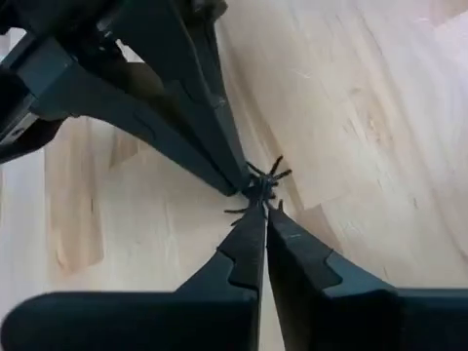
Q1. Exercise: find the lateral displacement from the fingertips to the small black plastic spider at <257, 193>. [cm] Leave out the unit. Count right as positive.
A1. -0.3

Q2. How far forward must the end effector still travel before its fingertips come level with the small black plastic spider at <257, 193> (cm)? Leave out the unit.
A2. 2.4

